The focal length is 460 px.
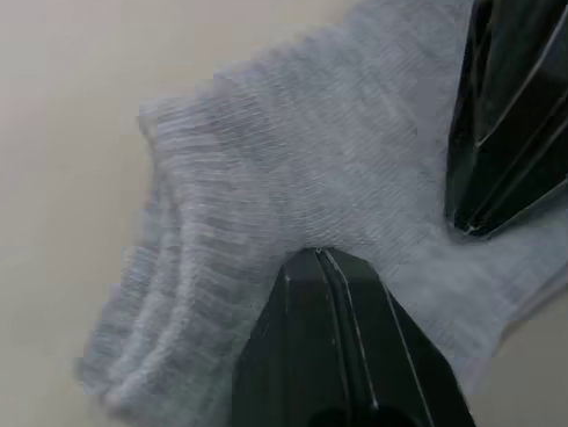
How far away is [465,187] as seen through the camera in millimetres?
89

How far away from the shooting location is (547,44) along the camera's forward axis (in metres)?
0.076

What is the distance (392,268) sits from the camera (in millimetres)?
93

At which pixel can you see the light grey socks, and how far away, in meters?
[247,181], 0.091 meters

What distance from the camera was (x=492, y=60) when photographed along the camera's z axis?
3.25 inches

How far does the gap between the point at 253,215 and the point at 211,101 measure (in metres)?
0.025

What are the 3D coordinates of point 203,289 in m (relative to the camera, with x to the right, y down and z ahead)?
(-0.014, 0.013, 0.080)

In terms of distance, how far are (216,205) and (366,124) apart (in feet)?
0.130

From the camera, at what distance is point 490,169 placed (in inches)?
3.36

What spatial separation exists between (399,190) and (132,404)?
0.067m

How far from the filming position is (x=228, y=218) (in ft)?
0.282

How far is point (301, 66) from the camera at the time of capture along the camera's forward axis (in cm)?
10.1

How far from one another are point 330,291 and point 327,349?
0.011 metres

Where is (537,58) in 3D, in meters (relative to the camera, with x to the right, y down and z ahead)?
(0.042, -0.026, 0.077)

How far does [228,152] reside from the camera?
9.2cm
